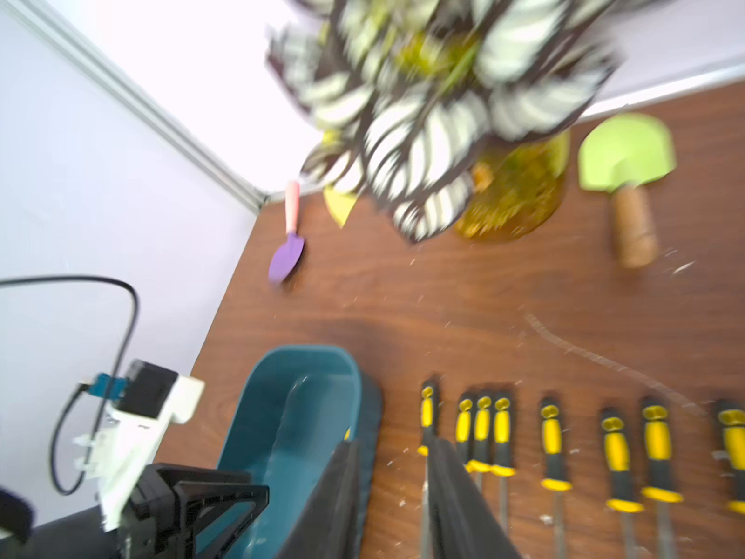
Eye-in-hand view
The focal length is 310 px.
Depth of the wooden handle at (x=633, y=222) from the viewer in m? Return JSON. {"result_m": 0.284}
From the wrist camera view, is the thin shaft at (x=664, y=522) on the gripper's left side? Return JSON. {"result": false}
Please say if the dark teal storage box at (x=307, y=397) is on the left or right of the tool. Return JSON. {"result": "left"}
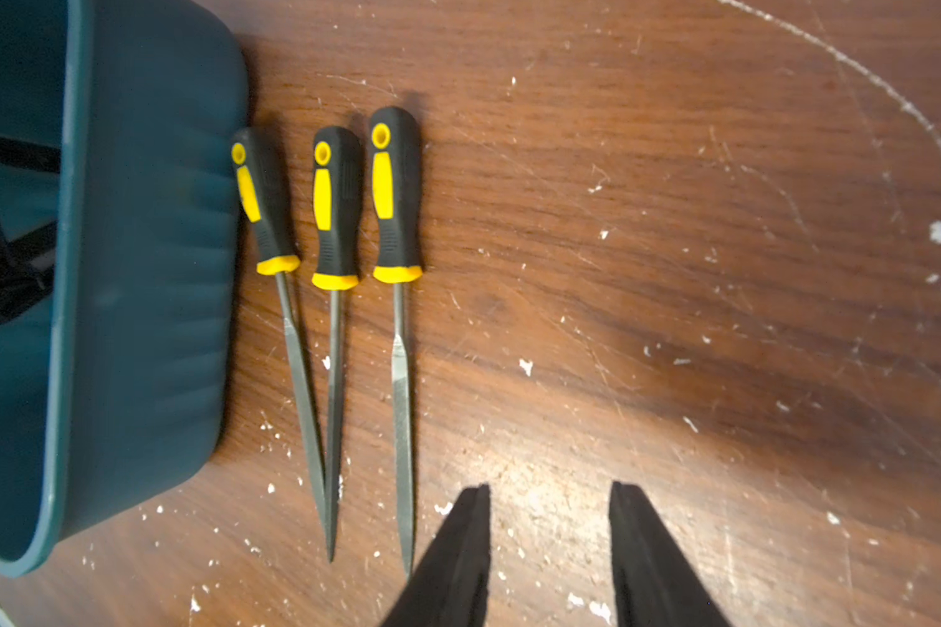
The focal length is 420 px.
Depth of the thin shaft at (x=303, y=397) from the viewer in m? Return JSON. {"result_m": 0.194}
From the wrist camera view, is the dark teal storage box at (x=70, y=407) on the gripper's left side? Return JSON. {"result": true}
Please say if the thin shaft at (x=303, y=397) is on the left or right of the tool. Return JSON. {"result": "left"}
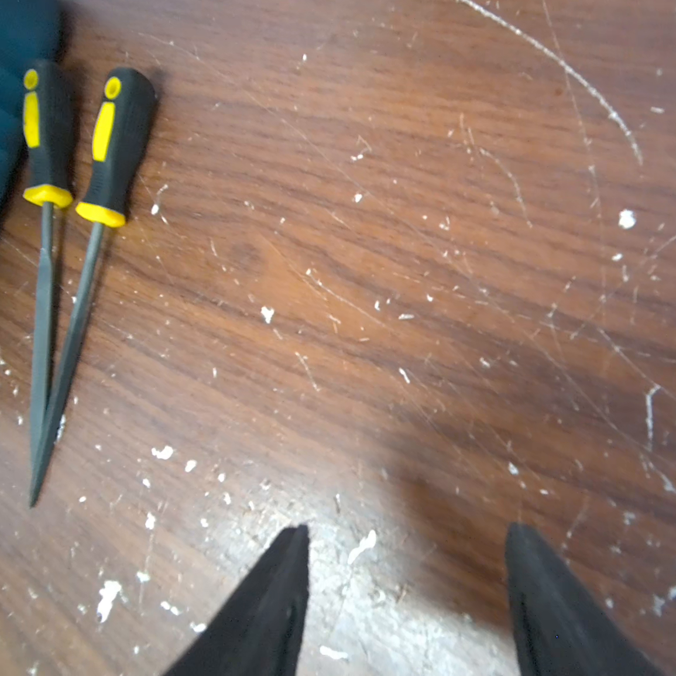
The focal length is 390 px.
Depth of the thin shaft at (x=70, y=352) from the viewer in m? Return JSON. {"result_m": 0.174}
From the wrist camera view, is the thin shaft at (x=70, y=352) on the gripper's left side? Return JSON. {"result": true}
